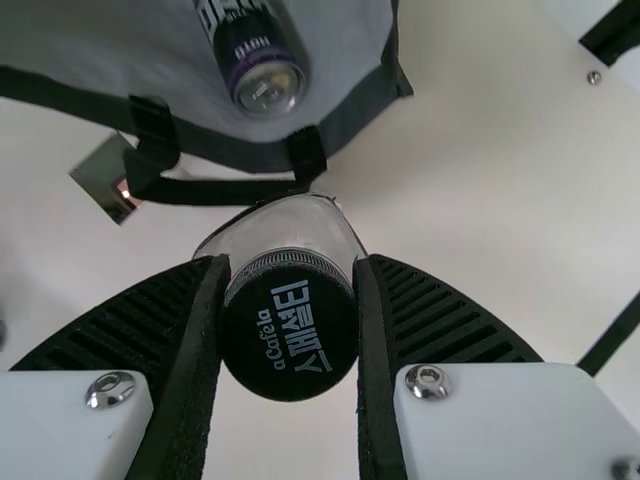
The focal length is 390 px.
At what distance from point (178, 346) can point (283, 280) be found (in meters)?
0.03

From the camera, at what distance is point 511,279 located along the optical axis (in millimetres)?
355

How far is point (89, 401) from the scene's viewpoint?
0.06 m

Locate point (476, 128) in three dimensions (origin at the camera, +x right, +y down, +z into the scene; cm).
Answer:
(14.8, -10.5, 37.1)

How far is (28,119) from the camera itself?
1.188ft

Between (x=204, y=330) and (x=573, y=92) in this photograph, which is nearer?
(x=204, y=330)

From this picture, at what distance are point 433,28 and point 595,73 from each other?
0.16 meters

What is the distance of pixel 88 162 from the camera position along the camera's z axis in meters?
0.36

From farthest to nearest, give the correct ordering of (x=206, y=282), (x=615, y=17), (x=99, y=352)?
(x=615, y=17), (x=206, y=282), (x=99, y=352)

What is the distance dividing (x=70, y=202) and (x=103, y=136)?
6.8 cm

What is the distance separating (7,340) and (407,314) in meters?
0.39

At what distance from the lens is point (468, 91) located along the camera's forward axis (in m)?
0.38

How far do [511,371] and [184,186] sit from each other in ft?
1.10

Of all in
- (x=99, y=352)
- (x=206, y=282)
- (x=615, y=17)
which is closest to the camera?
(x=99, y=352)

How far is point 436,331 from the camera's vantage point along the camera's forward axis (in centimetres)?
8.2

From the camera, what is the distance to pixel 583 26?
1.199ft

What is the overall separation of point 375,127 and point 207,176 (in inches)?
6.41

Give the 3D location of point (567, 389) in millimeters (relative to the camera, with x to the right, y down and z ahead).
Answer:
(39, 24, 62)

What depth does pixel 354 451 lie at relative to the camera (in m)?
0.34

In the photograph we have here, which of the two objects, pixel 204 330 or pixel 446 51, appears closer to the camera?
pixel 204 330

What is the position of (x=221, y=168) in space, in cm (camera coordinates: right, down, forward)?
(-9.2, -6.6, 36.3)

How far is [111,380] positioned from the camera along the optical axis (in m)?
0.06

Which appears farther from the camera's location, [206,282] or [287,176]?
[287,176]
